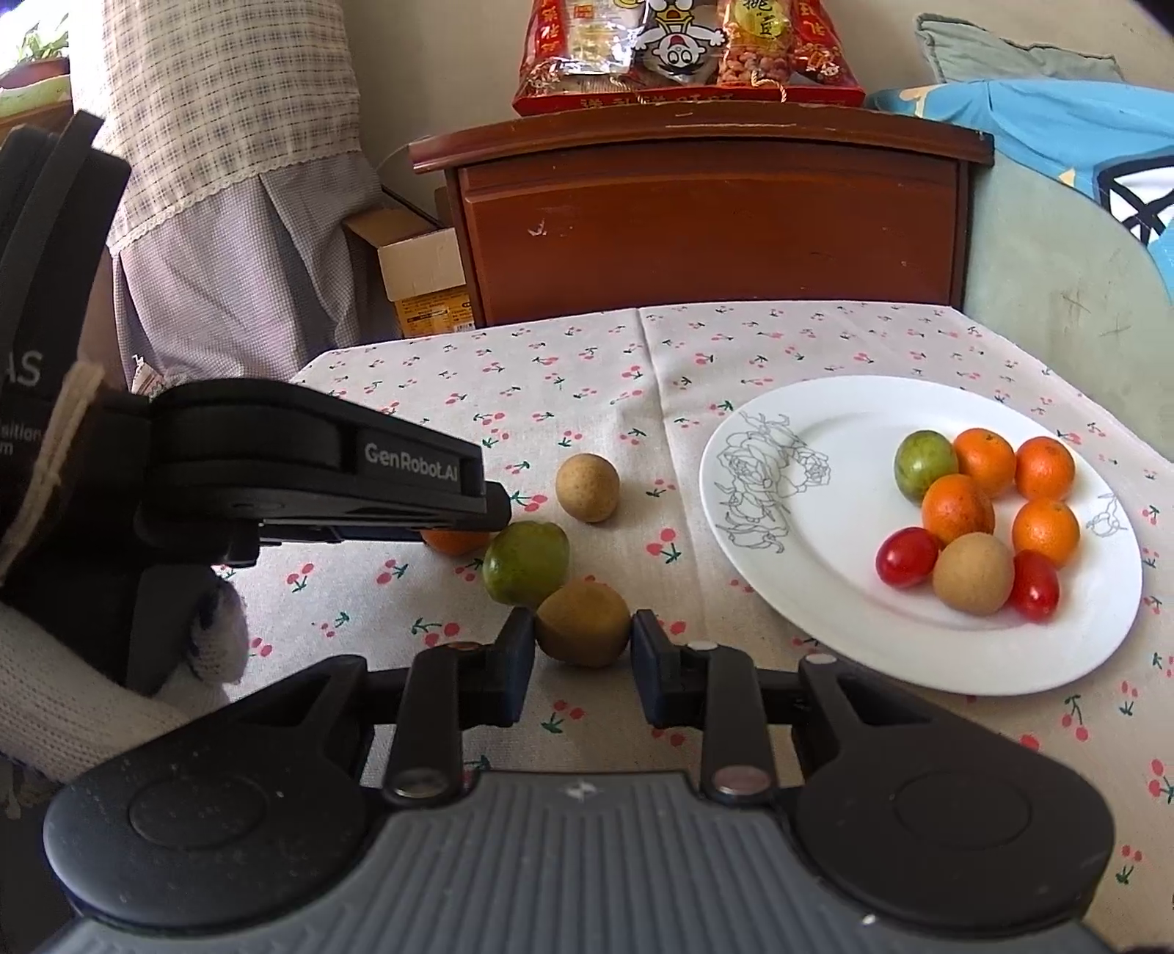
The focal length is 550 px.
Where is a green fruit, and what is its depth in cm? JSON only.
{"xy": [527, 558], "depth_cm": 18.4}
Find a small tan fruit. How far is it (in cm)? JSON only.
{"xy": [588, 481], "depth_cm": 21.5}
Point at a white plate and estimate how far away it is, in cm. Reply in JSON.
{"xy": [800, 498], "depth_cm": 21.2}
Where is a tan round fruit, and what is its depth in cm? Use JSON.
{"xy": [976, 568], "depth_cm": 13.9}
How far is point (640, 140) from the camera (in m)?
0.36
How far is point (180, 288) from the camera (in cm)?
46.5
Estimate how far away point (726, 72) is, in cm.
44.9
